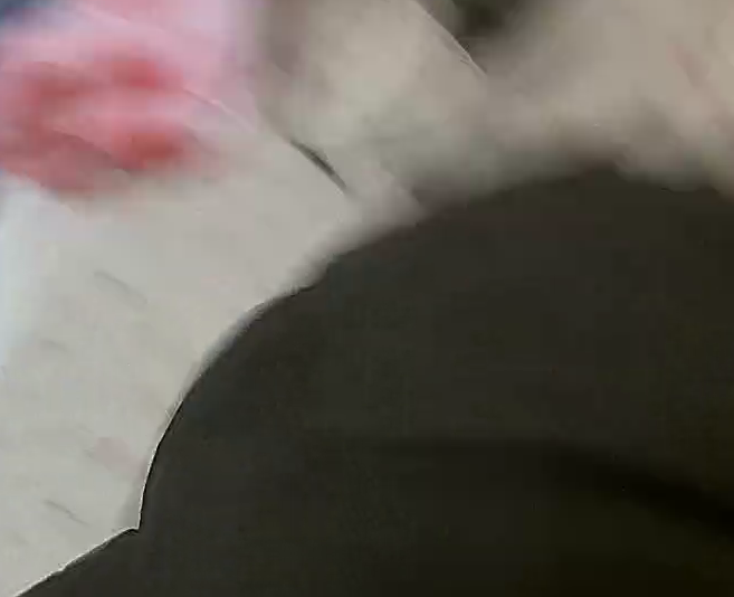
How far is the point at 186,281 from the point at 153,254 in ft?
0.171

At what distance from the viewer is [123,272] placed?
14.25 inches

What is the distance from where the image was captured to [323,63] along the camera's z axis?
1.187 ft

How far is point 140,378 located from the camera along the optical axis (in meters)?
0.288

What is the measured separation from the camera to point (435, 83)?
0.934 ft

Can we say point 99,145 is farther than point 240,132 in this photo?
Yes

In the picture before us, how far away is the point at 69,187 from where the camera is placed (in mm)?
522

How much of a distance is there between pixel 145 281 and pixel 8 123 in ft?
0.977

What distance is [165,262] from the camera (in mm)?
335

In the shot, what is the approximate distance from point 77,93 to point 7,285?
169mm

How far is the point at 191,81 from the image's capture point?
0.442 meters

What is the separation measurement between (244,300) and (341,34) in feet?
0.607

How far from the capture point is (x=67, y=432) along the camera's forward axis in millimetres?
308

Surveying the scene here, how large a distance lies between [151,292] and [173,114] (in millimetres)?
171

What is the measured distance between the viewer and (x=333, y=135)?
0.307 metres

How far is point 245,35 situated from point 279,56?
7.5 centimetres

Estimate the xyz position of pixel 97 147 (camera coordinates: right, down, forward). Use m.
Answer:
(-0.194, -0.122, 0.481)

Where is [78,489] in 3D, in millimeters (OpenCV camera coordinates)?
(-126, 83, 272)

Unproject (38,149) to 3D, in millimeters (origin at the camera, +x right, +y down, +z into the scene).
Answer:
(-263, -137, 519)
